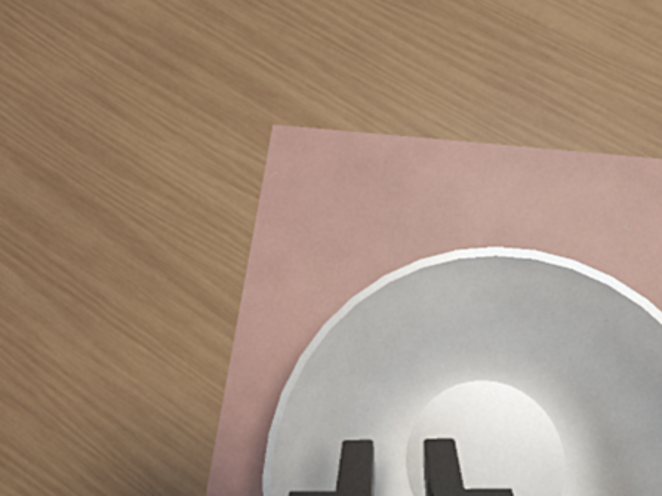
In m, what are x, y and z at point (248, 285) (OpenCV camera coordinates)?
(-0.042, 0.020, 0.262)

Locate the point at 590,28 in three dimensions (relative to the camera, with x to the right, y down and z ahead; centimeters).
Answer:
(14.4, -12.2, 26.8)

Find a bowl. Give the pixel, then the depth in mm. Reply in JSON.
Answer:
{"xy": [533, 416], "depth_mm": 220}

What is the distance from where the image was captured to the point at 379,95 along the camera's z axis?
27.8 centimetres

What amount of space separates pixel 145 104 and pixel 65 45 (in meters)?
0.067

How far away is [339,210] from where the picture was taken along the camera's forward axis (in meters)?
0.264

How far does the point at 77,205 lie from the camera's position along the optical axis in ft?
0.955

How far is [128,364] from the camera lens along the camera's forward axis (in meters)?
0.264

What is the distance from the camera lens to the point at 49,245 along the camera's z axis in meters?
0.288

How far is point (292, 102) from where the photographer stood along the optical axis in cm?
28.6

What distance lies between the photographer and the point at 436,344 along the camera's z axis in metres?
0.229

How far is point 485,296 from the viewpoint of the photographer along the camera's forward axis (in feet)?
0.714
